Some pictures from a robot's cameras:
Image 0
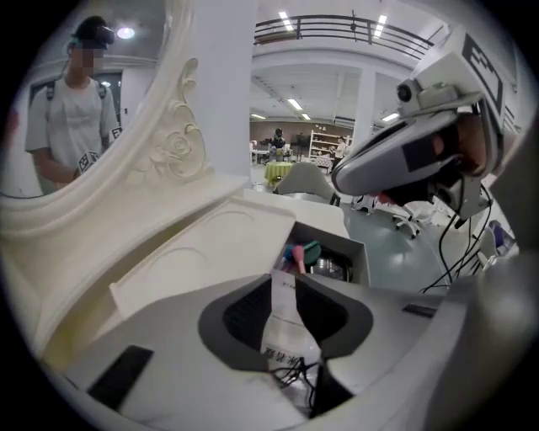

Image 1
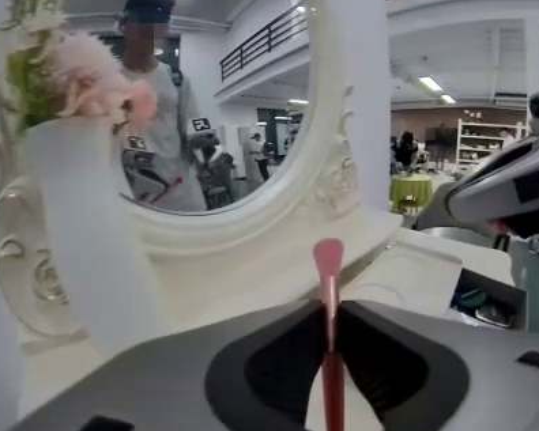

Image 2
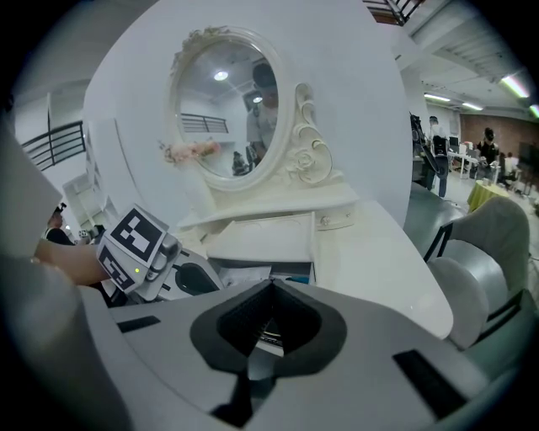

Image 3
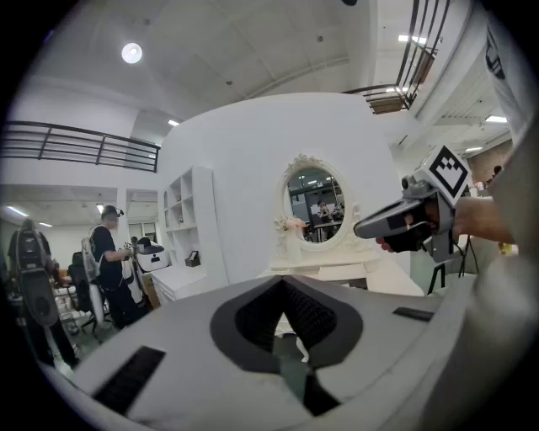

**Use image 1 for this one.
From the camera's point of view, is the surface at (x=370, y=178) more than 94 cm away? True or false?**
False

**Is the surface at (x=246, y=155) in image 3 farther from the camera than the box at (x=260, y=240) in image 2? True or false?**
True

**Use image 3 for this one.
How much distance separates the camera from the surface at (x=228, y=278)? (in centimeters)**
Approx. 129.9 cm

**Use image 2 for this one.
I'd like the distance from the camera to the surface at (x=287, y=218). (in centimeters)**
Approx. 31.5 cm

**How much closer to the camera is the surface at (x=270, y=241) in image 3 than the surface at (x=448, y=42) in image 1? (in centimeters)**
37.3 cm

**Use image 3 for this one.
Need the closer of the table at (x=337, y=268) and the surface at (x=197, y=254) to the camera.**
The table at (x=337, y=268)

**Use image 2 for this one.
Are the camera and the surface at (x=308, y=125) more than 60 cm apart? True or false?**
False

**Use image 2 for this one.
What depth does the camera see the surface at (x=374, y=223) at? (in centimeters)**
Approx. 29.5 cm

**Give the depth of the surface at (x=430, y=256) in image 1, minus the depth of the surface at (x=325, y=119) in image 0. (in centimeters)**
-341.4 cm

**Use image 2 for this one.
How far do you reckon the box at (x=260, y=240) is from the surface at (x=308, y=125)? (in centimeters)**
Approx. 34.3 cm

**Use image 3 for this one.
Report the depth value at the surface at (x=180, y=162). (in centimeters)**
Approx. 177.4 cm

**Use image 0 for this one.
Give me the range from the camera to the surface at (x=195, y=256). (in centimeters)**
Approx. 13.3 cm

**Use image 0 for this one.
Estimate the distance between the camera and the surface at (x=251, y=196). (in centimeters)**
Approx. 44.5 cm

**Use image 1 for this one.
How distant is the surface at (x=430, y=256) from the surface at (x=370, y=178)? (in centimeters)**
Approx. 31.9 cm

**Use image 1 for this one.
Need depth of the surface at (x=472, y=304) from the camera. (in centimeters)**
Approx. 21.0 cm

